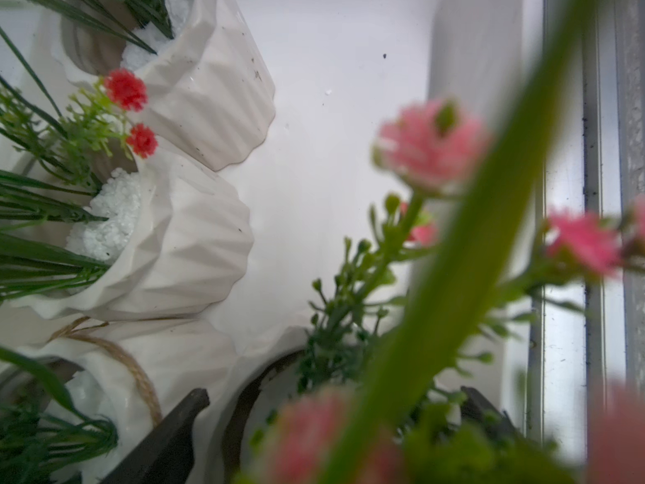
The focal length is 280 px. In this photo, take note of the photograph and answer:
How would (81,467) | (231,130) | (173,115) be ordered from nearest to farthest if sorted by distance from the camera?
(81,467) → (173,115) → (231,130)

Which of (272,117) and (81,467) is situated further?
(272,117)

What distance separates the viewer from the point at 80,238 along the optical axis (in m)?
0.135

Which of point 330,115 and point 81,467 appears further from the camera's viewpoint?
point 330,115

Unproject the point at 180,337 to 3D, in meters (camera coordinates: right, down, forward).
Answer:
(-0.070, 0.044, 0.139)

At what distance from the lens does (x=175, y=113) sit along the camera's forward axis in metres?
0.139

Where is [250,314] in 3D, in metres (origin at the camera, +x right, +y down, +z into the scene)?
(-0.045, 0.043, 0.177)

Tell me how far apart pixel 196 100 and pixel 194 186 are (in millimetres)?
43

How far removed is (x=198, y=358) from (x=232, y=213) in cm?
7.2

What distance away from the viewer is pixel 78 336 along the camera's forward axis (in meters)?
0.113

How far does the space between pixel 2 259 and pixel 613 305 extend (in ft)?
0.914

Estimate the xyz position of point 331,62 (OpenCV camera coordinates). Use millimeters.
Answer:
(7, -117, 196)

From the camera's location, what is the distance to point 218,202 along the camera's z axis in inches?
5.79

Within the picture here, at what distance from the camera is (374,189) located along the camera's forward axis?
7.00 inches

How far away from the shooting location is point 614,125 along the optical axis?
166 mm

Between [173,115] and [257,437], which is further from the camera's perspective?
[173,115]

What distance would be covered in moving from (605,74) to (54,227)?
1.033 feet

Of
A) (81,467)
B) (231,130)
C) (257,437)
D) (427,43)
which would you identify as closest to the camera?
(257,437)

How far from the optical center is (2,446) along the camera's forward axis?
0.269ft

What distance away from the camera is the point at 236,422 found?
0.078 metres

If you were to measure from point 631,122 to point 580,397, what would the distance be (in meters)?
0.155

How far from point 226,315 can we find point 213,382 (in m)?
0.047

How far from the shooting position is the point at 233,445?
7.1cm
